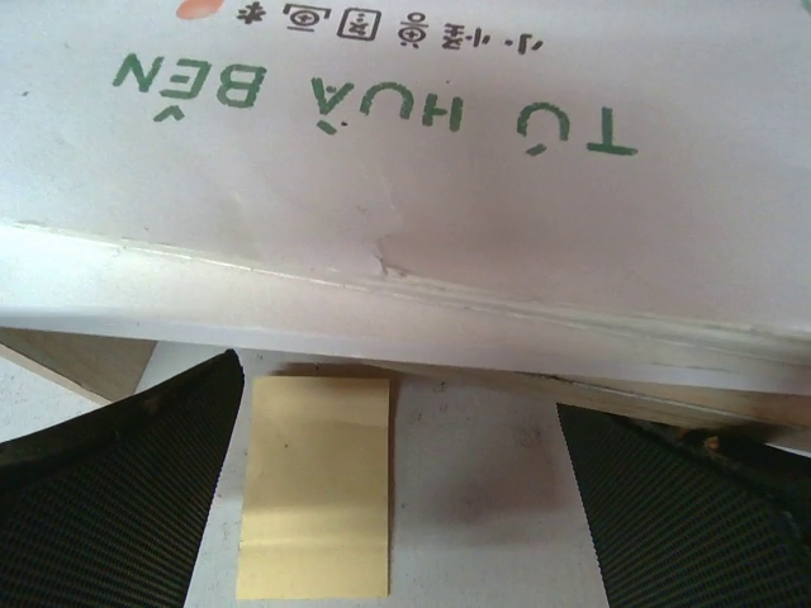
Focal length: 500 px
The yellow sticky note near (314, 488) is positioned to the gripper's left.
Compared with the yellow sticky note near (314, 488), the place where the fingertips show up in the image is higher.
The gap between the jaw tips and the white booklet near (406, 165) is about 3 inches.
